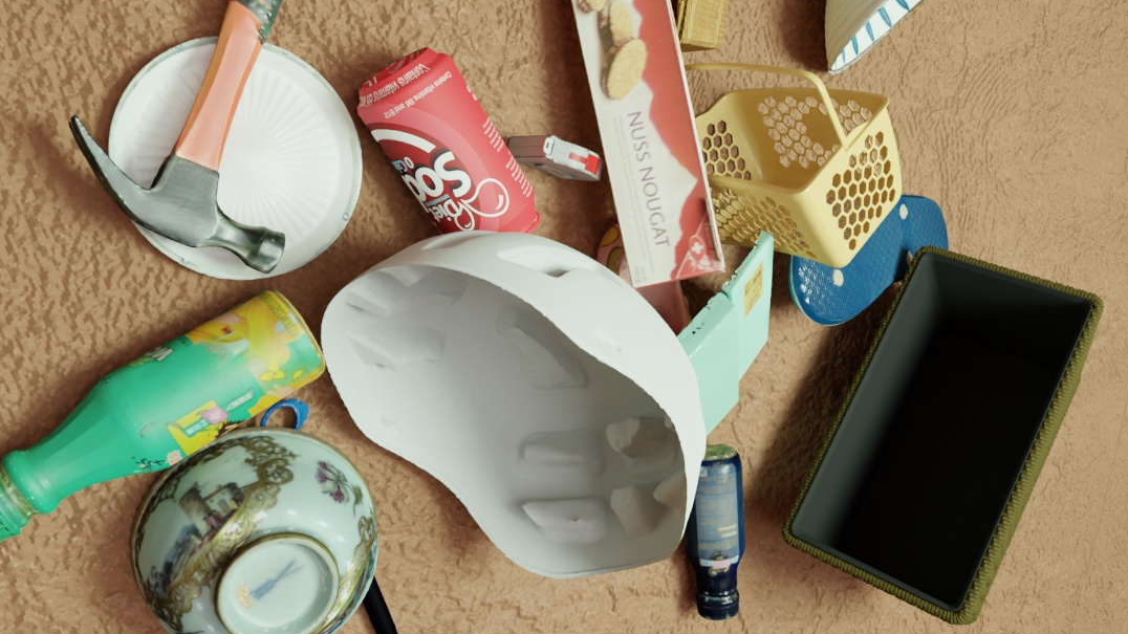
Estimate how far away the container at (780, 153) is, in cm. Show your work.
Opposite edges: (703, 161), (899, 161)
Real size across the line of sight ≈ 16.0 cm
Apparent size = 899 − 703 = 196 px
Focal length ≈ 960 px
Depth = focal length × real size / apparent size = 960 × 16.0 / 196 = 78.4 cm
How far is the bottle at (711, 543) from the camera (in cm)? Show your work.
Opposite edges: (714, 445), (714, 620)
Real size across the line of sight ≈ 16.1 cm
Apparent size = 620 − 445 = 175 px
Depth = focal length × real size / apparent size = 960 × 16.1 / 175 = 88.3 cm
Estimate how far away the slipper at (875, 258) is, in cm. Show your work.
Opposite edges: (794, 303), (944, 220)
Real size across the line of sight ≈ 17.0 cm
Apparent size = √((944 − 794)² + (303 − 220)²) = 171 px
Depth = focal length × real size / apparent size = 960 × 17.0 / 171 = 95.4 cm
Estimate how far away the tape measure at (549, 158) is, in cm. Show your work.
Opposite edges: (507, 140), (600, 176)
Real size across the line of sight ≈ 7.7 cm
Apparent size = √((600 − 507)² + (176 − 140)²) = 100 px
Depth = focal length × real size / apparent size = 960 × 7.7 / 100 = 73.9 cm
